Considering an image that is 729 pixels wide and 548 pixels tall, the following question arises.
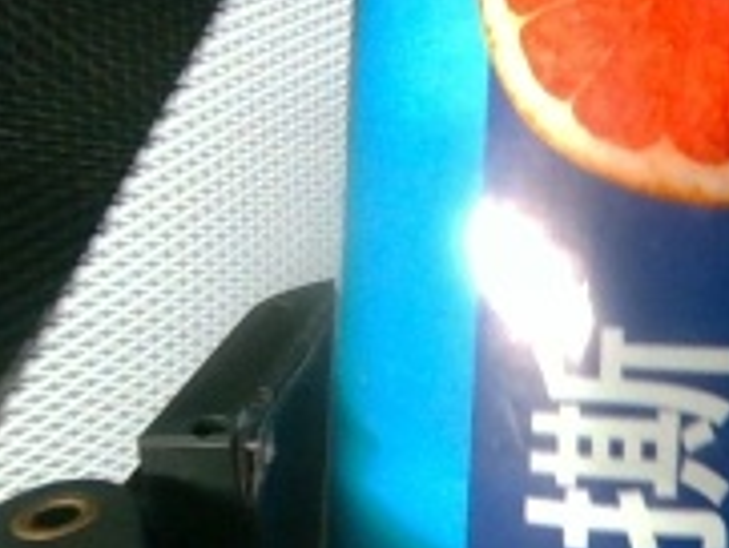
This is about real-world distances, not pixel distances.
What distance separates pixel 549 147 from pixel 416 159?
0.036ft

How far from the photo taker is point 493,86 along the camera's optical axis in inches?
2.53

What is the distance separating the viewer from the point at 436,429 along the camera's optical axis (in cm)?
6.7

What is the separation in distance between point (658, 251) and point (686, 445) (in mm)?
14

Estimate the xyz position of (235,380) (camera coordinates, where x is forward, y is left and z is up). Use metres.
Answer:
(0.082, 0.011, -0.010)

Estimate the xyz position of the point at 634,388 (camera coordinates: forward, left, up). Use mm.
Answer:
(60, -19, -8)

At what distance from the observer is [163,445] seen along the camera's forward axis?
0.074 m

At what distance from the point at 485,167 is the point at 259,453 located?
0.030 m

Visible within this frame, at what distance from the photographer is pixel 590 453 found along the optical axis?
0.062m

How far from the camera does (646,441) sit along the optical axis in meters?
0.060

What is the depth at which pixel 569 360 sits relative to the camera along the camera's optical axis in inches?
2.44

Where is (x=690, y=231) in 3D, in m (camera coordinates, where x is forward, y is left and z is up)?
(0.059, -0.023, 0.003)

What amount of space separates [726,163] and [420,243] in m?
0.024

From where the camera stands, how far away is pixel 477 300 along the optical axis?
0.214 feet

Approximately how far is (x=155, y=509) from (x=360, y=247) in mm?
27

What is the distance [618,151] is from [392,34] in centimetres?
2.1

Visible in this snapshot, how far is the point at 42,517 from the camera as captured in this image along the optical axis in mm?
73

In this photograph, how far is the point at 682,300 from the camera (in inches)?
2.34
